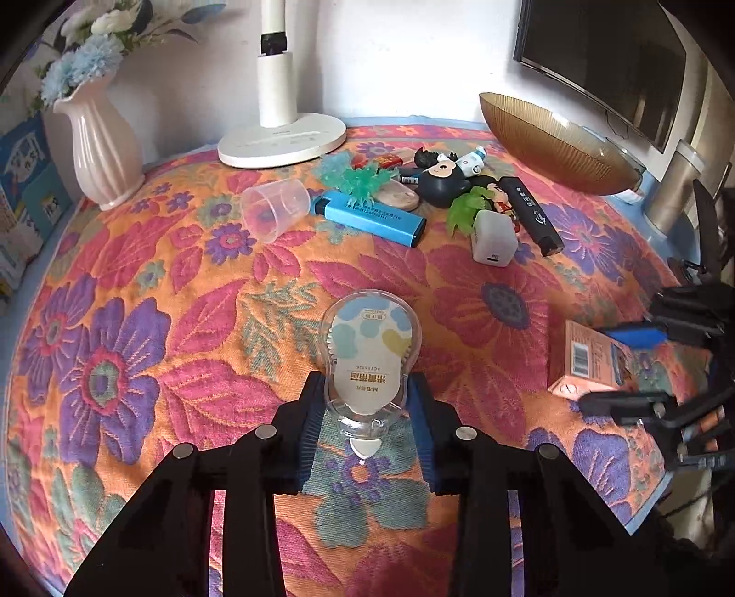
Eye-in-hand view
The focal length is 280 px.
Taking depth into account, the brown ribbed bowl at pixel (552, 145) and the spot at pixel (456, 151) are 0.123 metres apart.
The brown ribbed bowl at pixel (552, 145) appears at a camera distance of 0.217 metres.
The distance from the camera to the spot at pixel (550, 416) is 0.116 metres.
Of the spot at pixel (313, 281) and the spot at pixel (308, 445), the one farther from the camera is the spot at pixel (313, 281).
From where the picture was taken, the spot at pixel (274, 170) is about 0.247 metres away.
